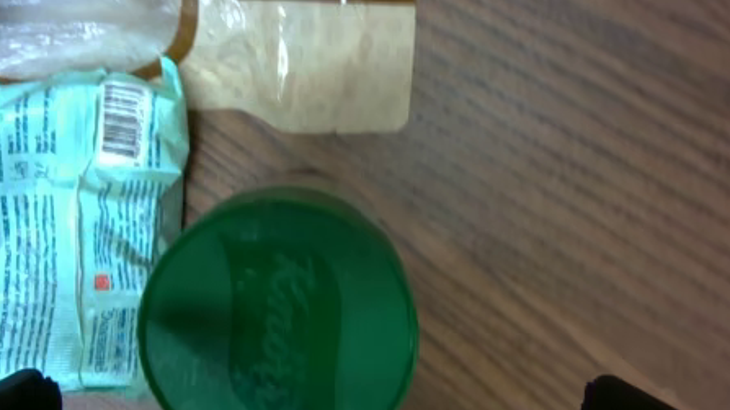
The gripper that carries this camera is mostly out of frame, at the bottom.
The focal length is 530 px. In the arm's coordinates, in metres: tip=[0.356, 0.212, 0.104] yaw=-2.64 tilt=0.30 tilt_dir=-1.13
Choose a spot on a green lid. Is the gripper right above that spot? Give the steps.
Green lid: pixel (278, 324)
Spot straight below the gripper: (327, 342)
Offset right in the picture ≈ -0.011 m
Offset up in the picture ≈ 0.004 m
Picture right, in the arm's axes = (cos(yaw), sin(yaw)) = (cos(-2.64), sin(-2.64)) = (-0.877, -0.481)
Picture up, in the arm's axes = (-sin(yaw), cos(yaw)) = (0.481, -0.877)
Move = offset right × picture right + offset up × picture up = -0.011 × (-0.877, -0.481) + 0.004 × (0.481, -0.877) = (0.012, 0.002) m
Goal = tip + move = (0.356, 0.212) + (0.012, 0.002) = (0.368, 0.214) m
Length of the move = √(0.012² + 0.002²) = 0.012 m
Lined up (within 0.02 m)? 0.012 < 0.02, so yes
